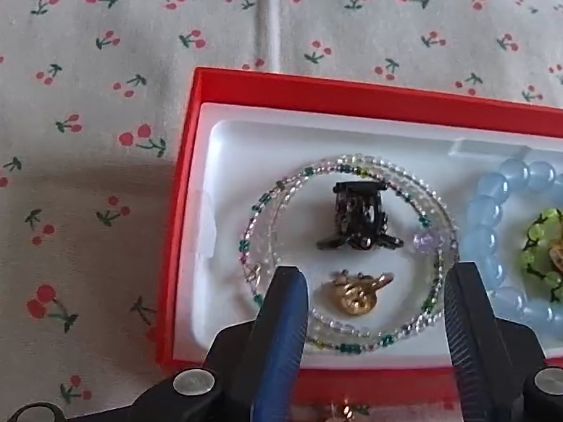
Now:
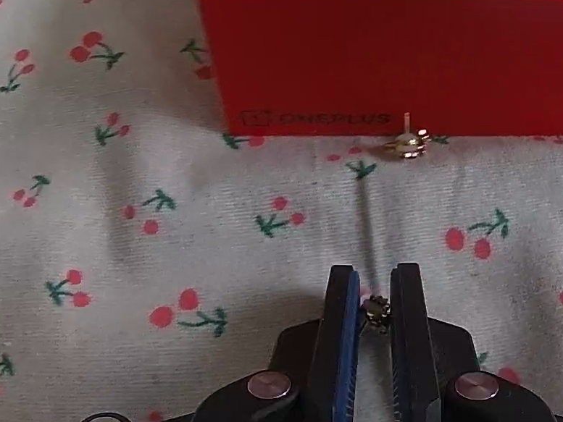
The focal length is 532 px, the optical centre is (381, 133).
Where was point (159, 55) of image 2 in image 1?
[110, 314]
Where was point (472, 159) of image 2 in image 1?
out of view
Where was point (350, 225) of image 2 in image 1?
out of view
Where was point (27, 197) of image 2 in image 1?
out of view
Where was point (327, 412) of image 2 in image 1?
on the gripper
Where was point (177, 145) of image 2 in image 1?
hidden
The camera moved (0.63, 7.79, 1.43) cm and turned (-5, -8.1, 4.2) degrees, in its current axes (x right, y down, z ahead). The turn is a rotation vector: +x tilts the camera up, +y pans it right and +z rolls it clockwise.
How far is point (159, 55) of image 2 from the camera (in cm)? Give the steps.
Match in image 1: (110, 314)
Lens distortion: too large to triangulate
Depth by eye ≈ 15.8 cm
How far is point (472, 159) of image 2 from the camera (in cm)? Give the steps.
Match in image 1: out of view, so can't triangulate
Depth by eye ≈ 15.0 cm
